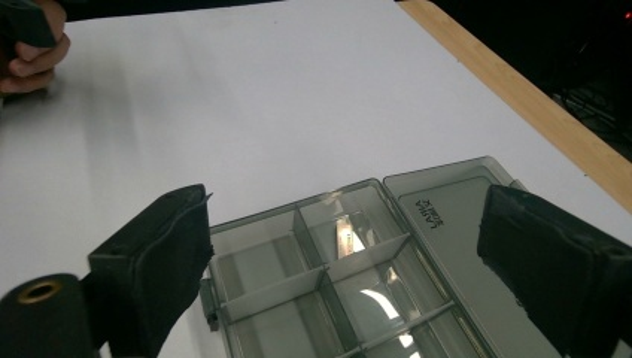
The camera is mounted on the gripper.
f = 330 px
What depth does the camera see pixel x=553, y=85 at? I need it in cm.
Answer:
138.3 centimetres or so.
What depth does the camera see pixel x=616, y=142 at? I need it in cm.
Answer:
128.7 centimetres or so.
What depth does the camera see pixel x=158, y=145 at? I need it in cm.
Answer:
29.0 centimetres or so.
What depth does the camera see pixel x=376, y=85 at? I need it in cm.
Answer:
37.6 centimetres or so.
